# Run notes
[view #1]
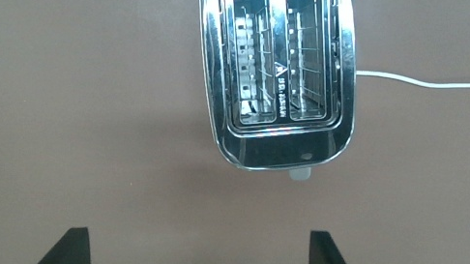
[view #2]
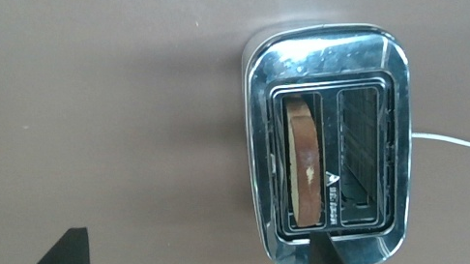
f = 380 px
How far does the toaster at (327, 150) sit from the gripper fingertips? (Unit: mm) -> 221 millimetres
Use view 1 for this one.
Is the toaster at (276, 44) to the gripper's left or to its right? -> right
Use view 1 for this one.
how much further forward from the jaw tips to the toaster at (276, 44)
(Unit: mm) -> 223 millimetres
